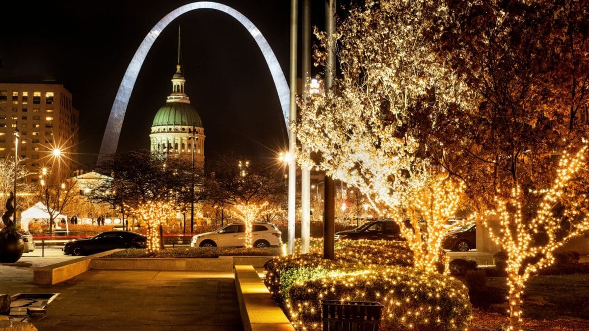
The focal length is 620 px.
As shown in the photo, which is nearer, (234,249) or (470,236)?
(234,249)

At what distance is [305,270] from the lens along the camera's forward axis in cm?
1148

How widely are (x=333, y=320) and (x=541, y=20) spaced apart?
5414 mm

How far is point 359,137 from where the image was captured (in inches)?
568

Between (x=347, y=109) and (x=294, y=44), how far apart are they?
355 centimetres

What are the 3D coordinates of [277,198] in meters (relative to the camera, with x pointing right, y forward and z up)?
(-1.52, 54.50, -2.87)

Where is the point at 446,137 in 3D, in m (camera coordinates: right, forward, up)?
(2.52, 10.33, 0.46)

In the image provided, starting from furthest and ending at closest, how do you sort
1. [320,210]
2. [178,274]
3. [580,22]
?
[320,210] > [178,274] > [580,22]

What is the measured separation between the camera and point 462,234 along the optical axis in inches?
1231

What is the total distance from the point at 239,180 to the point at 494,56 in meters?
42.5

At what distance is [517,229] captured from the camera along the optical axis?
31.6 feet

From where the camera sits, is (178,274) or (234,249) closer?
(178,274)

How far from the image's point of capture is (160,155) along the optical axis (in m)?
50.8

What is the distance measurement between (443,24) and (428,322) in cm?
486

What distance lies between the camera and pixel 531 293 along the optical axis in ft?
55.7

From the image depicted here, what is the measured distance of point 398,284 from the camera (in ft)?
32.3

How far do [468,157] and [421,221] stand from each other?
78.7 feet

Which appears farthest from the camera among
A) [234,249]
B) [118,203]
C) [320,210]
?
[320,210]

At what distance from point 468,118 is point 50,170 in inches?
2937

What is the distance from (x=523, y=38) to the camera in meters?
9.32

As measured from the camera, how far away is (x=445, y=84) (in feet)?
43.4

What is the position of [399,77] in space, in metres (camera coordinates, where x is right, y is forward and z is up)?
(2.31, 13.71, 1.94)
